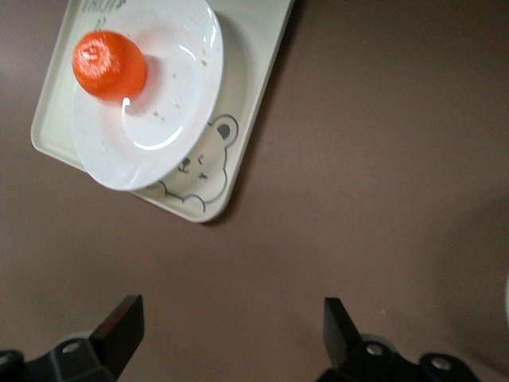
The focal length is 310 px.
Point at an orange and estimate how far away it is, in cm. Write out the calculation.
Location: (109, 65)
Opposite edges: (102, 99), (116, 33)
Size in pixels = sqrt((116 - 102)^2 + (99 - 33)^2) = 67 px
Actual size ≈ 7.1 cm
Depth = focal length * actual size / size in pixels = 310 * 7.1 / 67 = 32.9 cm
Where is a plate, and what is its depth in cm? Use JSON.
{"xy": [171, 119], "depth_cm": 33.7}
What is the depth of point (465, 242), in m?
0.21
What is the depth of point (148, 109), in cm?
35.4
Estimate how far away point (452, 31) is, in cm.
22.7
